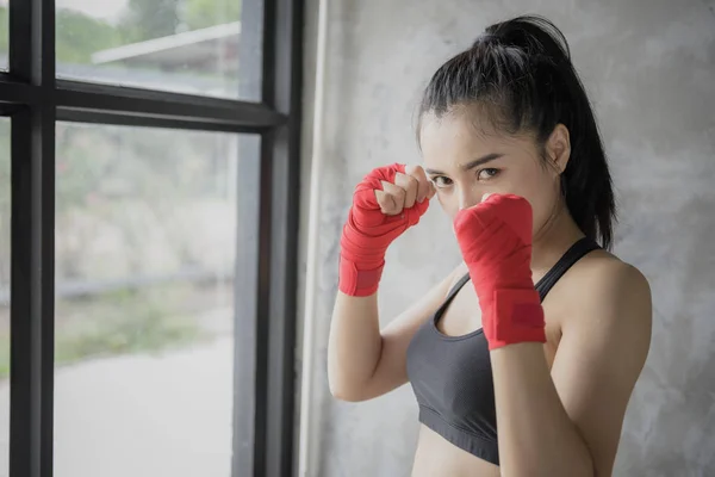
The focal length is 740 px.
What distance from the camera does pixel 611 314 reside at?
1050 millimetres

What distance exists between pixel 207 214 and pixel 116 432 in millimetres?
619

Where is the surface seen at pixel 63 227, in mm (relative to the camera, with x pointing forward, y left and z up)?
(1646, 653, 25)

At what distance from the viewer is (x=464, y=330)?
4.22 ft

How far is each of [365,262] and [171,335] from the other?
0.81 metres

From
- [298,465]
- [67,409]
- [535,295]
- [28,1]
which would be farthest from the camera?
[298,465]

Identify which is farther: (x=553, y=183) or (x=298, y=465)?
(x=298, y=465)

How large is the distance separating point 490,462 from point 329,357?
0.45 meters

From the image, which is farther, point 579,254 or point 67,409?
point 67,409

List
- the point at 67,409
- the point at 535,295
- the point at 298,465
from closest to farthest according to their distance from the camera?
the point at 535,295 < the point at 67,409 < the point at 298,465

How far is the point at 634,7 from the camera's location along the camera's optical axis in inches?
60.2

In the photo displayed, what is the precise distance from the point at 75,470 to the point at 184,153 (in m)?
0.82

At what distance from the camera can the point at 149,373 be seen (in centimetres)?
196

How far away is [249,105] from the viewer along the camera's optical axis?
195 centimetres

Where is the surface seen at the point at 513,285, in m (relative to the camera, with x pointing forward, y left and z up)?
(1.01, -0.21, -0.06)

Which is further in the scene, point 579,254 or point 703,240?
point 703,240

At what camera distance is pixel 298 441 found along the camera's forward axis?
215 cm

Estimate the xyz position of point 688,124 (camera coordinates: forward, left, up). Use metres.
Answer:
(1.48, -0.66, 0.23)

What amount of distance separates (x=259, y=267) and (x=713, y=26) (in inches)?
49.6

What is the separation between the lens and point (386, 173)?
4.62 feet

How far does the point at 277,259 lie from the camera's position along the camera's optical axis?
2.07 metres

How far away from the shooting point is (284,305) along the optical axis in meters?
2.06

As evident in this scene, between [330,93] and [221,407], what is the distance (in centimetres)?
96
